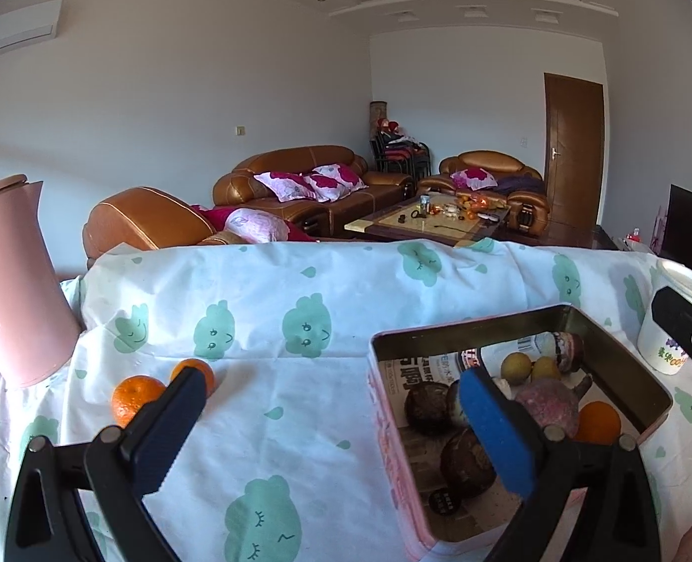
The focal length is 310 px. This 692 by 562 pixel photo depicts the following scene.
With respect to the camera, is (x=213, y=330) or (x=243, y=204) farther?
(x=243, y=204)

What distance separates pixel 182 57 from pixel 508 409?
2897 millimetres

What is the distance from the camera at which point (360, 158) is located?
12.647ft

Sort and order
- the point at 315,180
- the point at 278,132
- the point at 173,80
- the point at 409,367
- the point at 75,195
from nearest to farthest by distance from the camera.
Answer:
the point at 409,367
the point at 75,195
the point at 173,80
the point at 315,180
the point at 278,132

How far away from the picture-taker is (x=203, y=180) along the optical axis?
232.6 centimetres

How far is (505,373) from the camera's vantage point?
206 millimetres

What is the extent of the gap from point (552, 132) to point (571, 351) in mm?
4404

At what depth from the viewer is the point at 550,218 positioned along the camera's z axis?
11.647 feet

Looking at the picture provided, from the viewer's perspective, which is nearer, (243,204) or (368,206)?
(243,204)

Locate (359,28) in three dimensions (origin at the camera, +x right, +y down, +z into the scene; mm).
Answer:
(266, -3795, 3417)

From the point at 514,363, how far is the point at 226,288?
271 millimetres

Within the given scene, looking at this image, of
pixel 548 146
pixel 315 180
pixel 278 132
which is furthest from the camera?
pixel 548 146

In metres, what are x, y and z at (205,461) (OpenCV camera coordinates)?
(-0.089, 0.117, 0.156)

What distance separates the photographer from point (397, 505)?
0.124 meters

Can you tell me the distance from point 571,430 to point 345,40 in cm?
472.6

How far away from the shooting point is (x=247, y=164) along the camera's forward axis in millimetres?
2512

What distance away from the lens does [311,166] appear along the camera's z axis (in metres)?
2.969

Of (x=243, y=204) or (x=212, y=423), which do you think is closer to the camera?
(x=212, y=423)

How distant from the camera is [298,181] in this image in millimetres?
2398

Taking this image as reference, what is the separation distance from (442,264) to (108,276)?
36.9 centimetres

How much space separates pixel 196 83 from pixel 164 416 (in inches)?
111.48

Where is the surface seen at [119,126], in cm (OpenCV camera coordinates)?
(-163.7, -114.0, 155.1)

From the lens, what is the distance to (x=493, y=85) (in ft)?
10.484
